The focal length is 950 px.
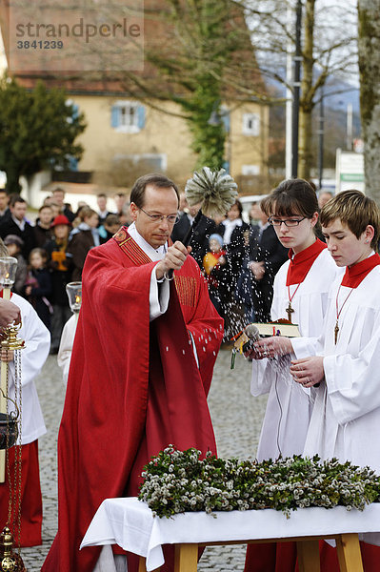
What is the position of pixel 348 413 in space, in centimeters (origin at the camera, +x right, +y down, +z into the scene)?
(72, 58, 429)

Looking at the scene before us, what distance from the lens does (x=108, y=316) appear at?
4.60m

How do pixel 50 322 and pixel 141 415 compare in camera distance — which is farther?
pixel 50 322

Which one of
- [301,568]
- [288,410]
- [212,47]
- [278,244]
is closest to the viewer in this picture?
[301,568]

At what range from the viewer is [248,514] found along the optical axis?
3590 millimetres

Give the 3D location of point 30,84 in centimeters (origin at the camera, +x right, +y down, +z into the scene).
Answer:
(-763, -966, 4550)

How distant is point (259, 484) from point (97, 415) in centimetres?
130

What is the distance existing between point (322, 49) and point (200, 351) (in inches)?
679

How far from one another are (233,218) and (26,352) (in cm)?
697

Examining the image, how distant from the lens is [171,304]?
15.0 ft

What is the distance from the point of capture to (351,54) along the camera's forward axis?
20391mm

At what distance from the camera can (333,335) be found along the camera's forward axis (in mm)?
4539

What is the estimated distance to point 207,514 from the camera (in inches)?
140

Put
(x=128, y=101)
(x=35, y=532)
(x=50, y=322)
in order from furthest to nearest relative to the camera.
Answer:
1. (x=128, y=101)
2. (x=50, y=322)
3. (x=35, y=532)

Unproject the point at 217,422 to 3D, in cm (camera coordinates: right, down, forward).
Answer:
(29, 143, 990)

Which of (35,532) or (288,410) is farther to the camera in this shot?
(35,532)

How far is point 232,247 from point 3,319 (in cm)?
410

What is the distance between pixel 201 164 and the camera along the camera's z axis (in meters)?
35.7

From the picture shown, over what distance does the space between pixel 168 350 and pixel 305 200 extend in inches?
42.8

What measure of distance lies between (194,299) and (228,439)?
14.1 feet

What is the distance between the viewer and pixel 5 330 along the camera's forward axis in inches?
196

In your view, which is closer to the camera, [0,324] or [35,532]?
[0,324]

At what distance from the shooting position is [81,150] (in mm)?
40562
